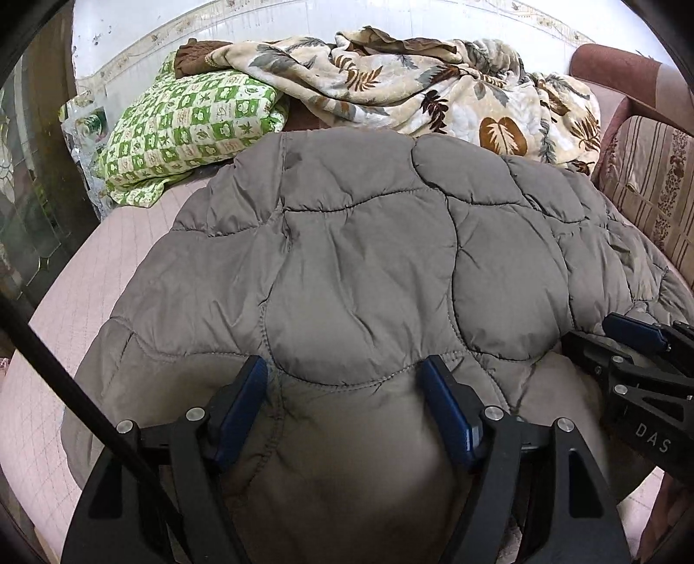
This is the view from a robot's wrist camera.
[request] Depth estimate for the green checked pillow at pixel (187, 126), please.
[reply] About 37.0cm.
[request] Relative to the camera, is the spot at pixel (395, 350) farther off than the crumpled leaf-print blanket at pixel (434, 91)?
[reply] Nope.
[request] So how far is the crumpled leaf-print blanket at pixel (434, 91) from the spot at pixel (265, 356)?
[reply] About 55.9cm.
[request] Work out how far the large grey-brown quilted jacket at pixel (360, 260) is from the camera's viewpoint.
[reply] About 12.5cm.
